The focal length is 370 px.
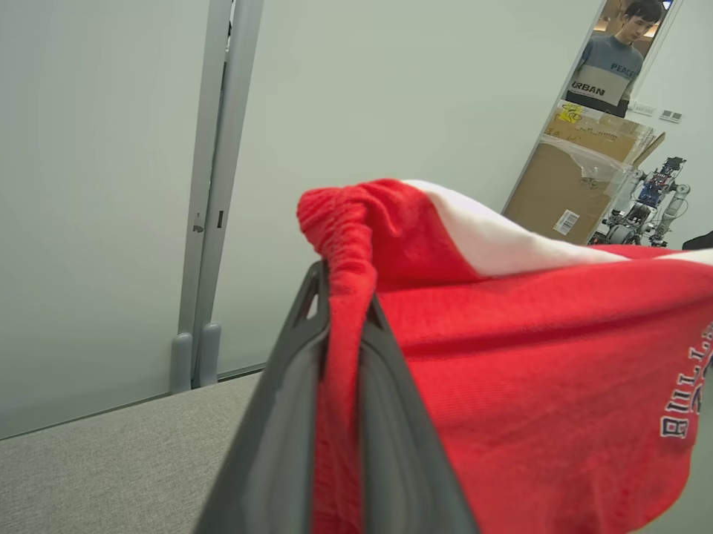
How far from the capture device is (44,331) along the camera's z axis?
490 millimetres

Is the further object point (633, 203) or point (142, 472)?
point (633, 203)

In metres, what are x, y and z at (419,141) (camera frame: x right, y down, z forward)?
(0.136, -0.276, 0.800)

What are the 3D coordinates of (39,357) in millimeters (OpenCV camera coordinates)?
(-481, 139, 503)

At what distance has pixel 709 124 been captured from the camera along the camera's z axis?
2.669 metres

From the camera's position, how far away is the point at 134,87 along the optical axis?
0.415 metres

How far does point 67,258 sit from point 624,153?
50.31 inches

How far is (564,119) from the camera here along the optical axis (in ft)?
3.586

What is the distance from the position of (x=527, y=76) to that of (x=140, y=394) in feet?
3.717

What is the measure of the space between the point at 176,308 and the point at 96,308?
0.419 feet

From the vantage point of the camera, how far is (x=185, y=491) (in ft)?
1.055

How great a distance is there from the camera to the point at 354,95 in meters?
0.638

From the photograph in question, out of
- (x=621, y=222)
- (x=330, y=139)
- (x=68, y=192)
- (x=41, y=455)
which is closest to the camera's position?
(x=41, y=455)

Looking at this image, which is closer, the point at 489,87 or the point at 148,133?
the point at 148,133

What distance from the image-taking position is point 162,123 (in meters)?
0.457

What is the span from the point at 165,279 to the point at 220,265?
0.330ft

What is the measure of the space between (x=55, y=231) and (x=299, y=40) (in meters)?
0.437

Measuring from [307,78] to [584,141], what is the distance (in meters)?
0.882

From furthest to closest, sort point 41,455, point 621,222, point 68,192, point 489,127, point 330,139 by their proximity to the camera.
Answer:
point 621,222 → point 489,127 → point 330,139 → point 68,192 → point 41,455

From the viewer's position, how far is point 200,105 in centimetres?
47.8

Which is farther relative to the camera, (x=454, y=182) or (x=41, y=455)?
(x=454, y=182)

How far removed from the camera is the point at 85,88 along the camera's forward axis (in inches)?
15.07

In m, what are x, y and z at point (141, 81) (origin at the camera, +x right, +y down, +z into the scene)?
(-0.266, -0.232, 0.416)
